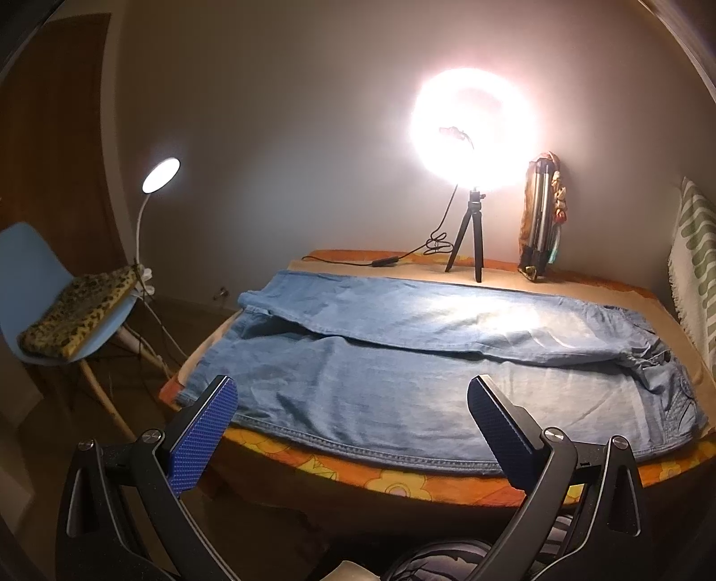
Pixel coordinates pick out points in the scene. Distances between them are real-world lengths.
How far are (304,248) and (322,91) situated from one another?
502 millimetres

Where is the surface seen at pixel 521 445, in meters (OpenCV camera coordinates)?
(0.051, 0.045, 0.064)

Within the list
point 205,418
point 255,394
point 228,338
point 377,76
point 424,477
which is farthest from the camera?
point 377,76

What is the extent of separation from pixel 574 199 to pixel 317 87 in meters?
0.764

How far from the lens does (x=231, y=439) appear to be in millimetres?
296

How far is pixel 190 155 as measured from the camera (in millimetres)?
834

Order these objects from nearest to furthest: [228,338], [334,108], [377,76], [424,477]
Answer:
[424,477], [228,338], [377,76], [334,108]

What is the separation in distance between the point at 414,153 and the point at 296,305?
0.475m

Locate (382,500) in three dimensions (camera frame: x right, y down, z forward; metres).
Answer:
(0.031, 0.216, 0.237)

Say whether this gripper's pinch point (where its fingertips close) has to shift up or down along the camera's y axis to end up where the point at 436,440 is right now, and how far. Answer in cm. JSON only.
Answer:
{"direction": "down", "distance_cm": 12.7}

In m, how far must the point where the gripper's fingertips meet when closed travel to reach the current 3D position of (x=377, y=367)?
0.266

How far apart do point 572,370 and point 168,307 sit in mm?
1692

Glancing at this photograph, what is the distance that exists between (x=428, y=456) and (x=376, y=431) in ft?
0.223

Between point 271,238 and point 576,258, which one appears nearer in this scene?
point 576,258

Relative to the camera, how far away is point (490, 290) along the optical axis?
1.813ft

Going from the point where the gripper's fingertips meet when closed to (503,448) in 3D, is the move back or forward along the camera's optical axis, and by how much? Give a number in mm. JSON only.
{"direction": "back", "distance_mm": 57}

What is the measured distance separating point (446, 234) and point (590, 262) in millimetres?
463

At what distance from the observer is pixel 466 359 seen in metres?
0.380

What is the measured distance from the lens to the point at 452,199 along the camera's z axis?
65.3cm

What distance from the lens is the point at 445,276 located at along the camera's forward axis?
62.6 centimetres

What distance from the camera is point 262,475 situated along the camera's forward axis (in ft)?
1.025

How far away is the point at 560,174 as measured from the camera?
47.1 centimetres

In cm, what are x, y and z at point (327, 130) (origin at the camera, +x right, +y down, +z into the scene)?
(-7.2, -46.1, 66.0)

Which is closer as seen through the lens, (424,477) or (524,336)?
(424,477)

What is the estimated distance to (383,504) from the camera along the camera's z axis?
24.2cm

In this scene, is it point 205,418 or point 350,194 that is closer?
point 205,418

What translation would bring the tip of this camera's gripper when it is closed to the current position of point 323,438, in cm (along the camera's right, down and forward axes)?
(-3.4, 12.7, 15.9)
